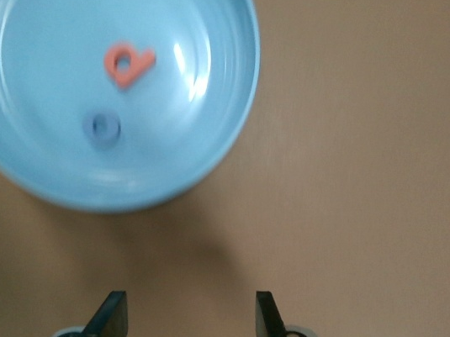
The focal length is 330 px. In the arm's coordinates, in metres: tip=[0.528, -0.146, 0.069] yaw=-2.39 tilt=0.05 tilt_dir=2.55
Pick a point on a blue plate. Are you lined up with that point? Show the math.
Blue plate: pixel (93, 144)
Spot straight below the gripper: (196, 251)
Gap right in the image ≈ -0.069 m
Gap up in the image ≈ 0.080 m
Image right, in the arm's axes = (cos(yaw), sin(yaw)) = (cos(-2.39), sin(-2.39)) = (-0.731, -0.683)
Image up, in the arm's axes = (-sin(yaw), cos(yaw)) = (0.683, -0.731)
Move = gap right × image right + gap up × image up = -0.069 × (-0.731, -0.683) + 0.080 × (0.683, -0.731) = (0.105, -0.011) m
Target = tip + move = (0.528, -0.146) + (0.105, -0.011) = (0.633, -0.157) m
Distance to move = √(0.105² + (-0.011)²) = 0.106 m
Lined up (within 0.02 m)? 0.106 ≥ 0.02, so no
